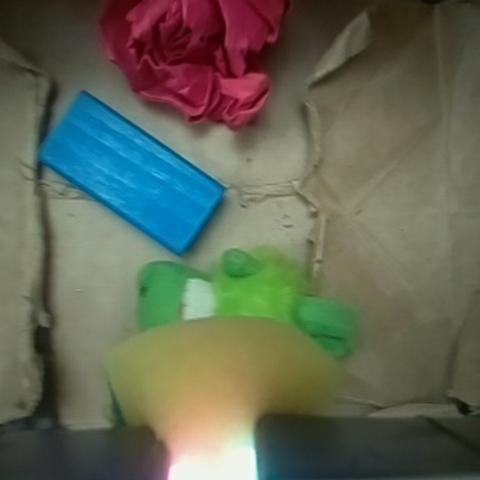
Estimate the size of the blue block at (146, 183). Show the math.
Real size: about 6.3 cm
Edge pixels: (59, 123), (205, 223)
Apparent size = sqrt((205 - 59)^2 + (223 - 123)^2) = 177 px
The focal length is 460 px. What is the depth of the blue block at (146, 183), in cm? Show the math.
Distance from the camera = focal length * real size / apparent size = 460 * 6.3 / 177 = 16.4 cm
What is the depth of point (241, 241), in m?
0.18
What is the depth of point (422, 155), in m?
0.17
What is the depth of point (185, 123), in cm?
17.6
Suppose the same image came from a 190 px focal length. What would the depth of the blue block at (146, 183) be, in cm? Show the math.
Distance from the camera = focal length * real size / apparent size = 190 * 6.3 / 177 = 6.8 cm
